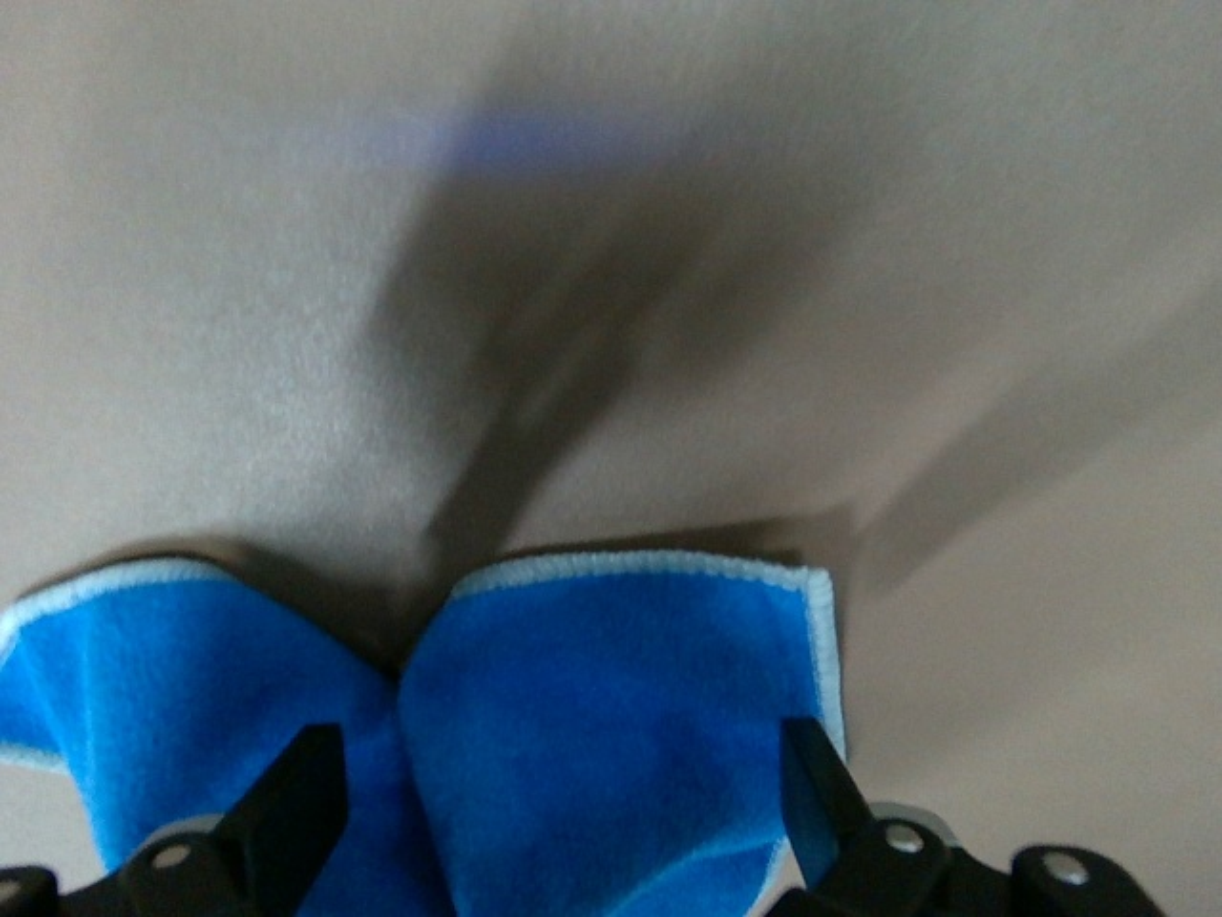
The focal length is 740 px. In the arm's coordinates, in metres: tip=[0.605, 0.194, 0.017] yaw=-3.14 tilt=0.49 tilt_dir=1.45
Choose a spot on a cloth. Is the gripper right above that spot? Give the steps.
Cloth: at (611, 738)
Going straight down, the gripper lands at: (566, 730)
Error right in the picture ≈ 0.010 m
Error up in the picture ≈ 0.002 m
Picture right, in the arm's axes = (cos(yaw), sin(yaw)) = (cos(-3.14), sin(-3.14)) = (-1.000, -0.002)
Picture up, in the arm's axes = (-sin(yaw), cos(yaw)) = (0.002, -1.000)
Move = error right * picture right + error up * picture up = 0.010 * (-1.000, -0.002) + 0.002 * (0.002, -1.000) = (-0.010, -0.002) m
Goal = tip + move = (0.605, 0.194) + (-0.010, -0.002) = (0.595, 0.192) m
Distance to move = sqrt((-0.010)^2 + (-0.002)^2) = 0.010 m
Lined up (within 0.02 m)? 0.010 < 0.02, so yes
